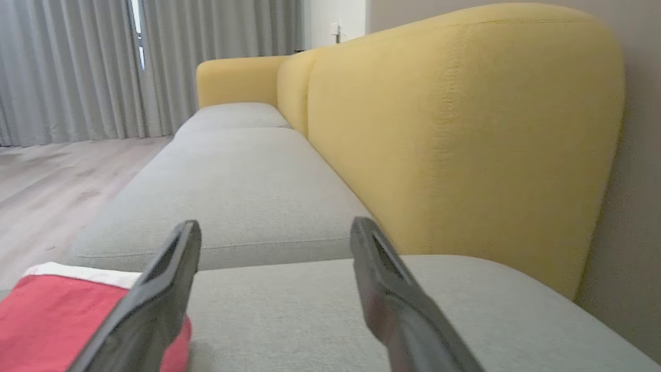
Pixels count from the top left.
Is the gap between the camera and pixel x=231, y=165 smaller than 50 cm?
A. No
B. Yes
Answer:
A.
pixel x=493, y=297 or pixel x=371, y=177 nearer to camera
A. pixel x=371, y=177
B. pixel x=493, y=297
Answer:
B.
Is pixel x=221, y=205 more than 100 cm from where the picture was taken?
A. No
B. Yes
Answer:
A.
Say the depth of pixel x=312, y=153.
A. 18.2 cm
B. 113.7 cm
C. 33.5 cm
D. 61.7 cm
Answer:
B.
